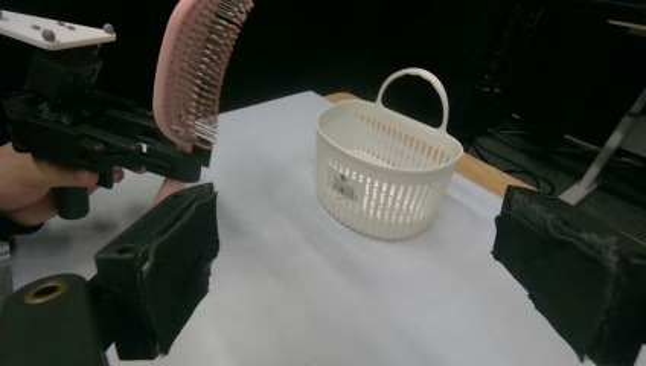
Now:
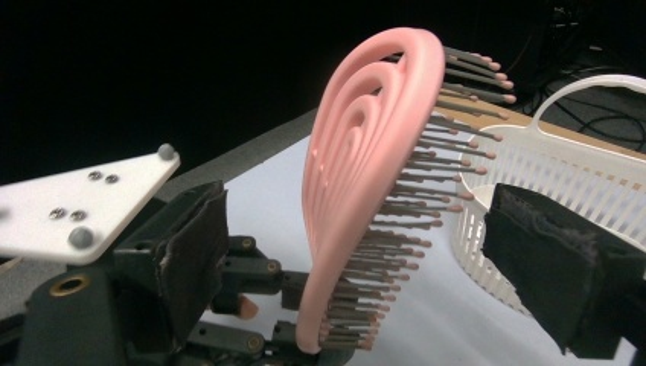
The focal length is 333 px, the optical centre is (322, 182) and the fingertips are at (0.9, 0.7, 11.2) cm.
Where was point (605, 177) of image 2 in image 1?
[414, 142]
